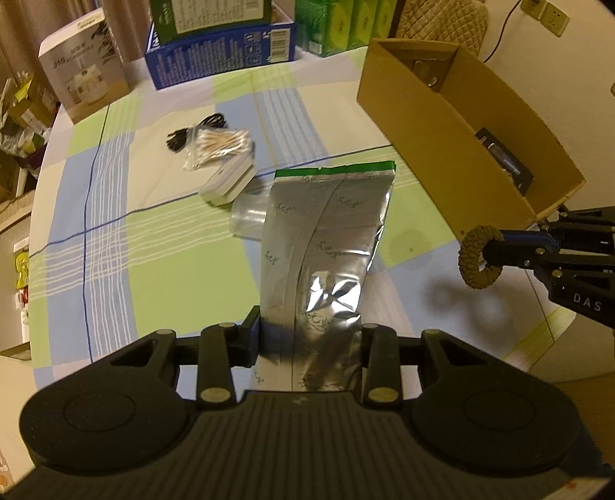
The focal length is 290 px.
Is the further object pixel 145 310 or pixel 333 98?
pixel 333 98

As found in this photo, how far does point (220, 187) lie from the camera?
30.2 centimetres

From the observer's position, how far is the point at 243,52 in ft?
1.457

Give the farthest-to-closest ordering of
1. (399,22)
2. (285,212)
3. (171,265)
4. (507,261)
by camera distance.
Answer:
(399,22), (171,265), (507,261), (285,212)

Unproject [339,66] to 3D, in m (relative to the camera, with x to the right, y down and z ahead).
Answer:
(0.080, -0.365, 0.505)

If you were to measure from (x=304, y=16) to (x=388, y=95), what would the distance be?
288 mm

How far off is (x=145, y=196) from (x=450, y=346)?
0.389 m

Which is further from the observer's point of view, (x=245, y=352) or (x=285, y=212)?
(x=285, y=212)

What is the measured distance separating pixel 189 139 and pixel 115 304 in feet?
0.812

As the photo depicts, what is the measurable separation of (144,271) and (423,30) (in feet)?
2.948

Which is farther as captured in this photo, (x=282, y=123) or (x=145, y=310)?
(x=282, y=123)

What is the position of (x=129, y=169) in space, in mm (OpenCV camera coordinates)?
(-257, -112, 366)

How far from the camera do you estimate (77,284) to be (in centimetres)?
29.0

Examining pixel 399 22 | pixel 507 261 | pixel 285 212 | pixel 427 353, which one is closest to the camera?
pixel 427 353

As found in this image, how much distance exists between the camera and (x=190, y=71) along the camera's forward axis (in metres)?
0.441

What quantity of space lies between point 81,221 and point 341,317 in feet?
1.315

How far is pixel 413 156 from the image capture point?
0.378 metres

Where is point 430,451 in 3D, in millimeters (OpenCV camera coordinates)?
(25, 40, 41)

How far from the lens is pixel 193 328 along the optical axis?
28.7 centimetres

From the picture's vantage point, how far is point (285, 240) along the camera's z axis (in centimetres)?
12.5

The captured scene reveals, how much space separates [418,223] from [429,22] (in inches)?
26.96

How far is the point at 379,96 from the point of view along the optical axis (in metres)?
0.390

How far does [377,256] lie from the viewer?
33.7 cm
